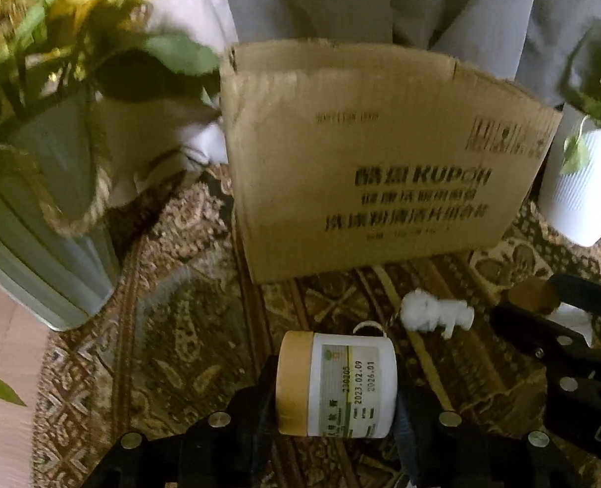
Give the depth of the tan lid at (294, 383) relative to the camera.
3.4 inches.
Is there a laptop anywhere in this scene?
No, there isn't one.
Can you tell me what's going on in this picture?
A dark gripper is around a white jar with a yellowish lid above a patterned cloth, with a printed cardboard box, a small white figure and potted plants nearby.
